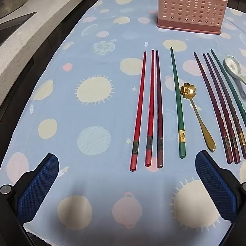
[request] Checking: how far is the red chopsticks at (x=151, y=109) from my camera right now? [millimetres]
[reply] The red chopsticks at (x=151, y=109) sits 247 mm from the camera.
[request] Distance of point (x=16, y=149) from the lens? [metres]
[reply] The camera sees point (x=16, y=149) at a depth of 0.229 m.
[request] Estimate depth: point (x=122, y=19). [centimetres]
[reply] The estimated depth of point (x=122, y=19) from the camera is 41.2 cm.
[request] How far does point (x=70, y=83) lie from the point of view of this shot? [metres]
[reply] The distance from the camera to point (x=70, y=83) is 0.294 m.
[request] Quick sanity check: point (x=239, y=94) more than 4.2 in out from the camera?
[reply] Yep.
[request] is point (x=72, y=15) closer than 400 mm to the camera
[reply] Nope.
